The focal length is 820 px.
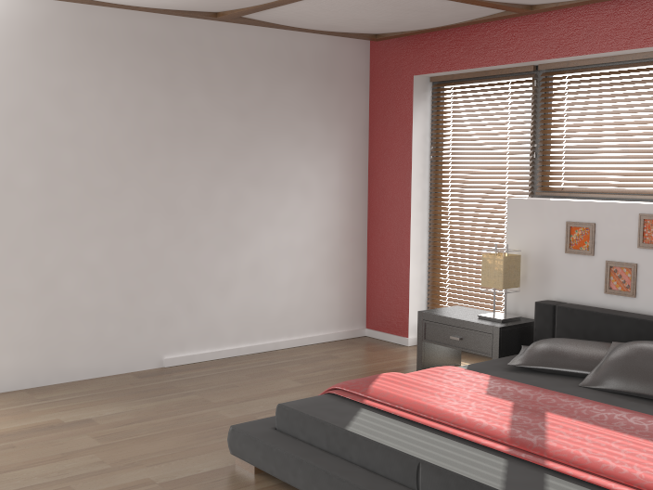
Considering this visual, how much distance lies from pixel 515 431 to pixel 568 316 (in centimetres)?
193

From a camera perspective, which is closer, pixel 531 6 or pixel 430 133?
pixel 531 6

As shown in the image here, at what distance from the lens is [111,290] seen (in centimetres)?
543

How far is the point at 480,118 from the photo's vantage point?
6.11m

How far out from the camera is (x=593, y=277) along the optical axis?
512cm

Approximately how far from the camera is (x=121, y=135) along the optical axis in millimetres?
5383

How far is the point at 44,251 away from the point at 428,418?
2811 millimetres

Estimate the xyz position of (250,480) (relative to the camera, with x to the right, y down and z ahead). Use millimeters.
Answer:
(-340, 1056, 3674)

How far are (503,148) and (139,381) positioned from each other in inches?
119

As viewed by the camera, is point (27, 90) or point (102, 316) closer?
point (27, 90)

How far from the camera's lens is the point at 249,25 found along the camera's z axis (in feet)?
19.5

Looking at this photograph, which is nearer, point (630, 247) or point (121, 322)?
point (630, 247)

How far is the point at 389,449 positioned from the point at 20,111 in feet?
10.4

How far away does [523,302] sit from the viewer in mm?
5530

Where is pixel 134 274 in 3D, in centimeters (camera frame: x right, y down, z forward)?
(-131, 20, 552)

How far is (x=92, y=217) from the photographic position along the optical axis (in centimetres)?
530

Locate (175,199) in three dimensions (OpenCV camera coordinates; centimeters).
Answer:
(-105, -32, 568)

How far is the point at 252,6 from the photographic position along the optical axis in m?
5.00

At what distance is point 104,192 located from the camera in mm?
5341

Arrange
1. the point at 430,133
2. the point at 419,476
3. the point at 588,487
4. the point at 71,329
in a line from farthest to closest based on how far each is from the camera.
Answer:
1. the point at 430,133
2. the point at 71,329
3. the point at 419,476
4. the point at 588,487

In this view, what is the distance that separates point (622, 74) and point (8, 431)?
421 cm

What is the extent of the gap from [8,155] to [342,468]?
2.94m

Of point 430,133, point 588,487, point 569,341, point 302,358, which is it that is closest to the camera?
point 588,487
